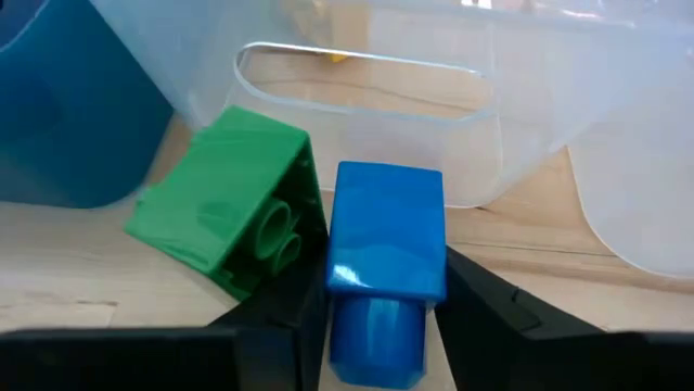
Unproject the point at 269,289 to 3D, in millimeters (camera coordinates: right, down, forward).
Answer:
(-16, 19, 73)

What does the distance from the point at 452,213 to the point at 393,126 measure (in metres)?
0.046

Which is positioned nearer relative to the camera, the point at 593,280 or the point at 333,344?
the point at 333,344

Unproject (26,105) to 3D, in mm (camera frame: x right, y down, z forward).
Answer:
(-73, -21, 80)

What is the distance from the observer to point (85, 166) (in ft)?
0.351

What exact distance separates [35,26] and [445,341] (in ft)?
0.390

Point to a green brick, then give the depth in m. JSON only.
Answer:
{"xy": [231, 212], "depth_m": 0.063}

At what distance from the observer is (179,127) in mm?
148

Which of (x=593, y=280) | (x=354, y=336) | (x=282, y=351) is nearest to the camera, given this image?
(x=282, y=351)

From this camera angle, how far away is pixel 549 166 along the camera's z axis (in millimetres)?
146

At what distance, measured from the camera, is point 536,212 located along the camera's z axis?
13.6 centimetres

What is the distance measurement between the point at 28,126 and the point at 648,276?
0.196 m

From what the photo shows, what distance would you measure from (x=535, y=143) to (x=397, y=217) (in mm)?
94

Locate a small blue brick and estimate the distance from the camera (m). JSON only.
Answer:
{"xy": [387, 249], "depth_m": 0.087}

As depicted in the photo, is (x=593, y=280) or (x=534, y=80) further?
(x=534, y=80)

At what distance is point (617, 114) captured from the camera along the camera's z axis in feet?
0.523

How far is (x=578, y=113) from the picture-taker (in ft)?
0.520

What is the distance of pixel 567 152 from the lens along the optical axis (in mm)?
150

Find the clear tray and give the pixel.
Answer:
(435, 98)

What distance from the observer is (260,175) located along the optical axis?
0.220 feet
